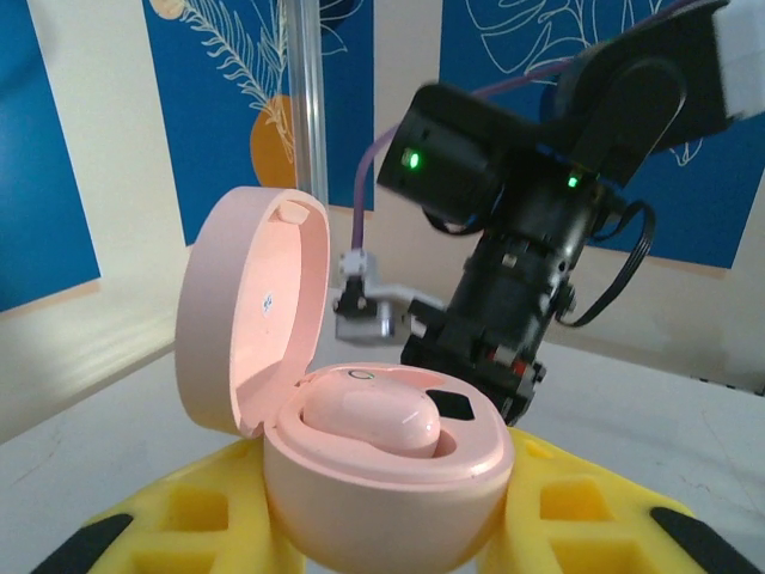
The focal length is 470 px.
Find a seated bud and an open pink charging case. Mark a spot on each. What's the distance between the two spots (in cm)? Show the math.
Seated bud: pixel (371, 422), depth ≈ 6.6 cm
Open pink charging case: pixel (383, 484), depth ≈ 5.7 cm
Gap across the image ≈ 0.5 cm
Depth gap = 6.6 − 5.7 = 0.9 cm
Straight-line distance = √(gap across the image² + depth gap²) = √(0.5² + 0.9²) = 1.0 cm
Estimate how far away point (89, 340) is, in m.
0.56
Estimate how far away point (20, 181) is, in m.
0.47
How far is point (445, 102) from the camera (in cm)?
25.1
